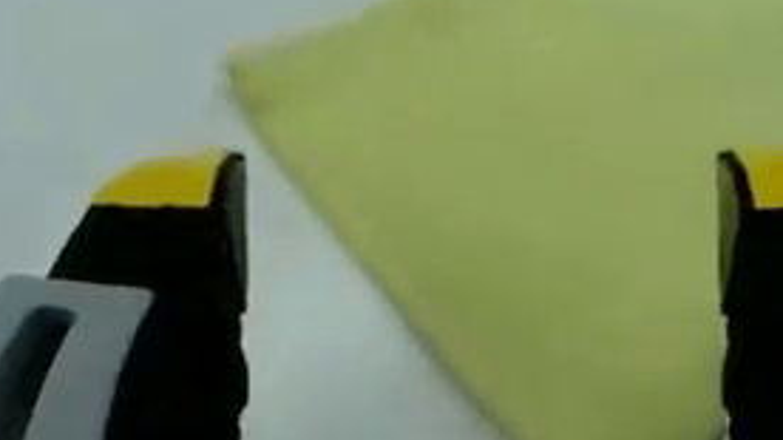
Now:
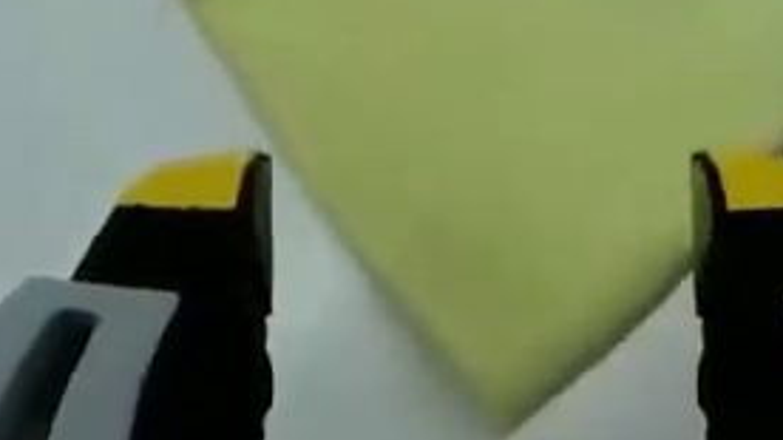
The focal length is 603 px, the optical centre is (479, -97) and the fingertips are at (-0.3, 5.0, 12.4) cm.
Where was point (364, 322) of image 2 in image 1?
[423, 394]
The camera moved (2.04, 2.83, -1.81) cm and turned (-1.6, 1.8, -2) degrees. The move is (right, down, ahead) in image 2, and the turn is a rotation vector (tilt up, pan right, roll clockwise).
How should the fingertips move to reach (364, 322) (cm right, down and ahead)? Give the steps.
Same point in image 1: (423, 394)
Lens distortion: too large to triangulate
Estimated depth ≈ 13.2 cm
Right of the camera ≈ -3.1 cm
Down from the camera ≈ 11.3 cm
From the fingertips = (right, down, depth) - fingertips = (-3.1, 11.3, 13.2) - (-0.3, 5.0, 12.4) = (-2.8, 6.3, 0.8) cm
Between the fingers? no
